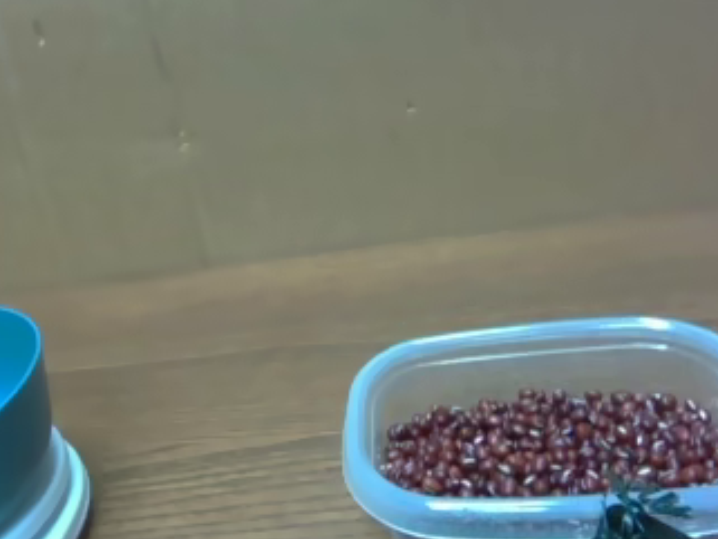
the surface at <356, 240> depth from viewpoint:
0.638m.
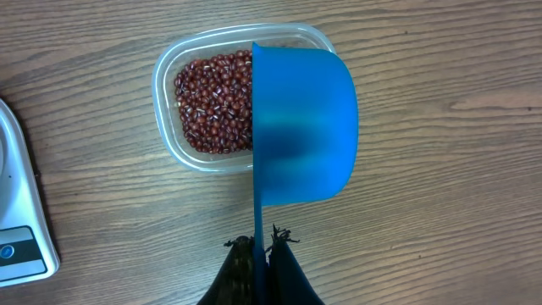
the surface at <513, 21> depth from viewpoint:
0.334m.
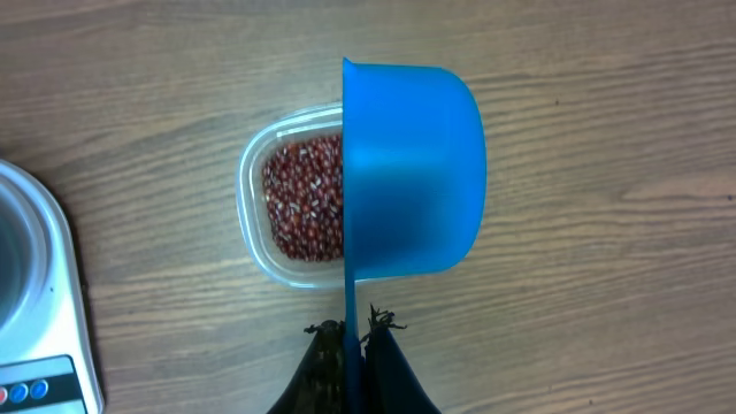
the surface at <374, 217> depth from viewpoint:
0.114m.
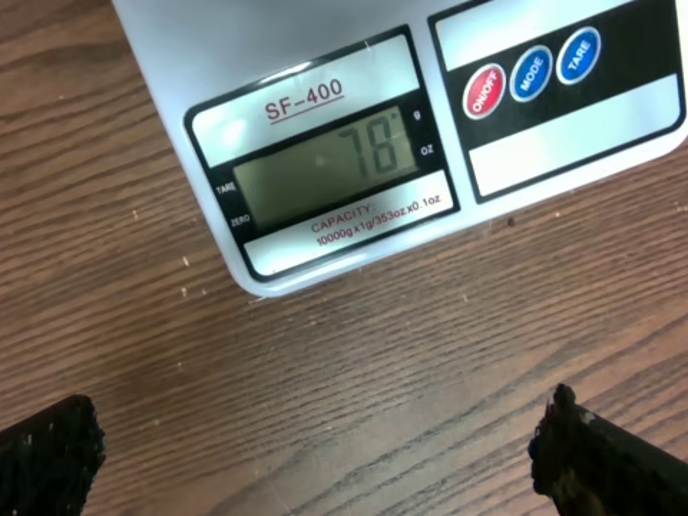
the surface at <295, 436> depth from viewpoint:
0.173m.
